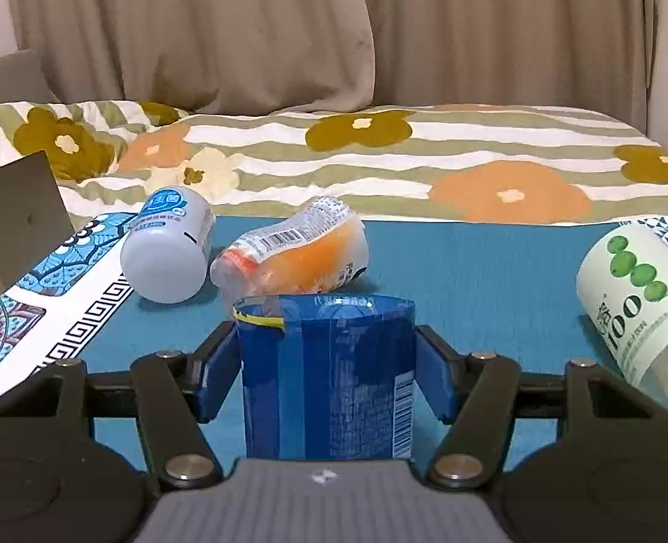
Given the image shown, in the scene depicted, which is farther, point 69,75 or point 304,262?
point 69,75

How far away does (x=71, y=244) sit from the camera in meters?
0.38

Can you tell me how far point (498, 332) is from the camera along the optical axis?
24.1 centimetres

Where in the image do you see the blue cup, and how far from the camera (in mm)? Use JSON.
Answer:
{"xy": [325, 376], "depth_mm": 113}

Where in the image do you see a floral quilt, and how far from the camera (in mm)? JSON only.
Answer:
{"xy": [377, 155], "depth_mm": 915}

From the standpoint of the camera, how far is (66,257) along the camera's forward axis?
14.21 inches

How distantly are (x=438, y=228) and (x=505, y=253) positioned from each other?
58mm

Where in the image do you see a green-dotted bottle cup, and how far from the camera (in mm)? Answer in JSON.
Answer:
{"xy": [654, 315], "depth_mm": 165}

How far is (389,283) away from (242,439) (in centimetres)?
14.2

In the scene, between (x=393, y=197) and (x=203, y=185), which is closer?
(x=393, y=197)

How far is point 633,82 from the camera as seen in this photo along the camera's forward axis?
1.03m

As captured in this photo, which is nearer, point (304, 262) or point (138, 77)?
point (304, 262)

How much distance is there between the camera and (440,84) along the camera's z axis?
124.3 cm

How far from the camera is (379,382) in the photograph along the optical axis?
0.12 metres

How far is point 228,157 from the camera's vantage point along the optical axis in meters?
1.03

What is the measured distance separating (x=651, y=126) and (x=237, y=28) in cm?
127.5

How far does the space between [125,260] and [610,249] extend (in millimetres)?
285

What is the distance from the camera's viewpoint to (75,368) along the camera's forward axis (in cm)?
8.3

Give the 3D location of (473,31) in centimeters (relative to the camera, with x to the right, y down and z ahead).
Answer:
(41.1, -68.8, 113.7)

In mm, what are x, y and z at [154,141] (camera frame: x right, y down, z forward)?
(-498, -354, 1146)
